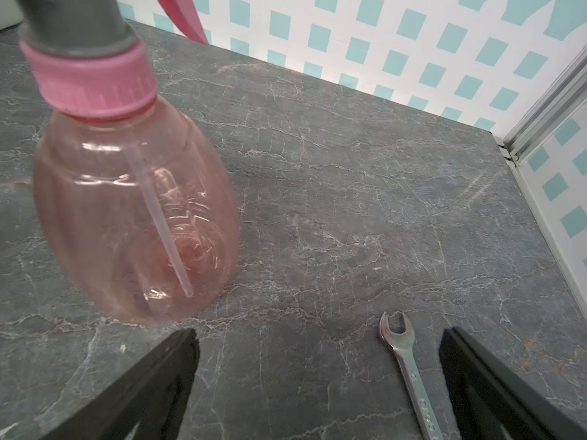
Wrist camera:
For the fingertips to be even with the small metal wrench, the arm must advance 6 centimeters.
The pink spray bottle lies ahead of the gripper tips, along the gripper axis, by 2 centimeters.
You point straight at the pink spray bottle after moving 7 centimeters left and 5 centimeters up.
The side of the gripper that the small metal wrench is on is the right.
